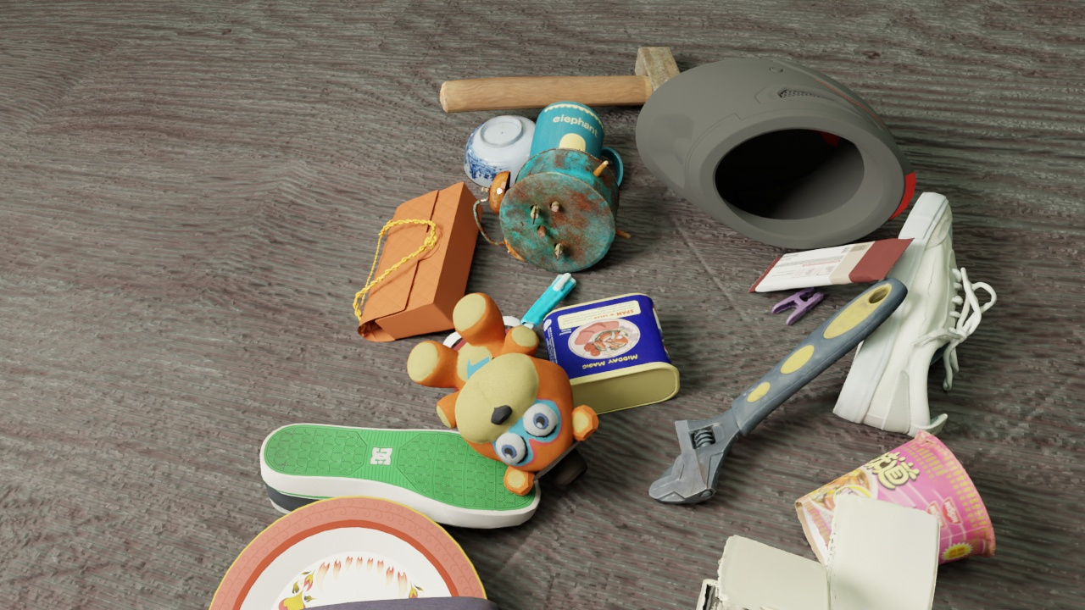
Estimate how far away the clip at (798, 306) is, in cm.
75.4
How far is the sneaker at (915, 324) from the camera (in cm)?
68.6
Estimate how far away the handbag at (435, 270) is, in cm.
84.0
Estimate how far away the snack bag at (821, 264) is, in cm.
72.1
